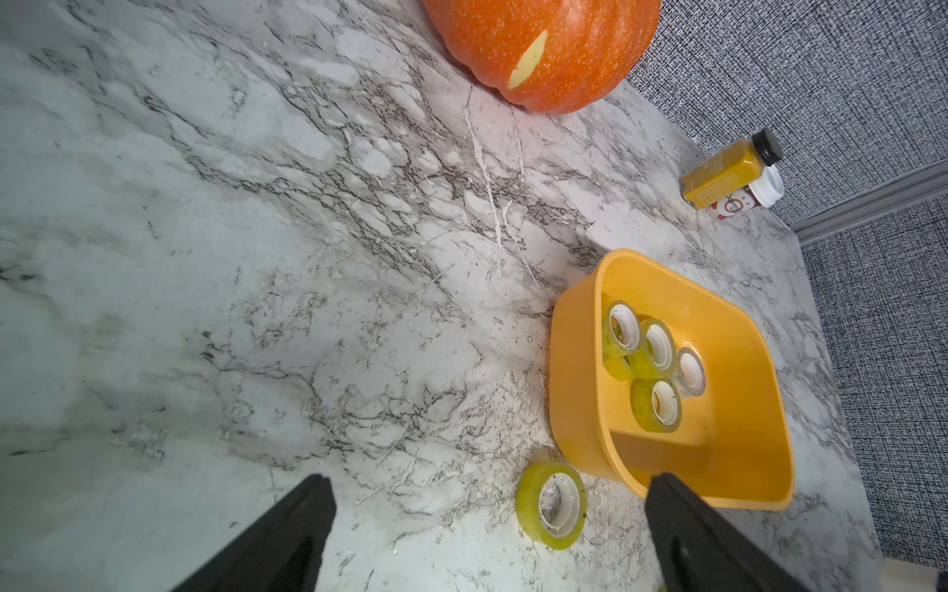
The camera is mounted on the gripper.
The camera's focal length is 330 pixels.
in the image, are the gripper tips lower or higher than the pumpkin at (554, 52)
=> Lower
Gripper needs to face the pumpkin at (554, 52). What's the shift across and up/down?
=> Right 5.3 cm, up 13.2 cm
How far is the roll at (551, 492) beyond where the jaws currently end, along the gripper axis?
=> Approximately 8.5 cm
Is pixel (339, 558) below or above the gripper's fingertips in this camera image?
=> Below
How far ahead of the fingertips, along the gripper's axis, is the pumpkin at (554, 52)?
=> Approximately 23.6 cm
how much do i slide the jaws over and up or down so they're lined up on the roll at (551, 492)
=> Right 4.6 cm, down 12.3 cm
